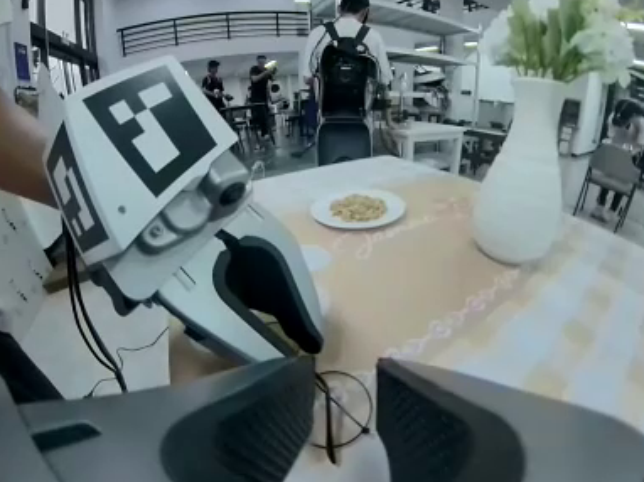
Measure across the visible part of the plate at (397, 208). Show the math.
Physical size ≈ 15.4 cm
Opposite edges: (311, 209), (405, 209)
Size in the image = 405 − 311 = 94 px
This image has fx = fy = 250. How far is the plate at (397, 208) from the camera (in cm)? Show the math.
Distance = focal length × physical size / size in the image = 250 × 15.4 / 94 = 41.0 cm
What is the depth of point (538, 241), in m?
0.24
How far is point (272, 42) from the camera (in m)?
4.47
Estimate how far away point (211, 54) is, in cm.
417.7
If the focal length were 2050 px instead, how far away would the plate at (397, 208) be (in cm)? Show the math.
Distance = focal length × physical size / size in the image = 2050 × 15.4 / 94 = 335.9 cm
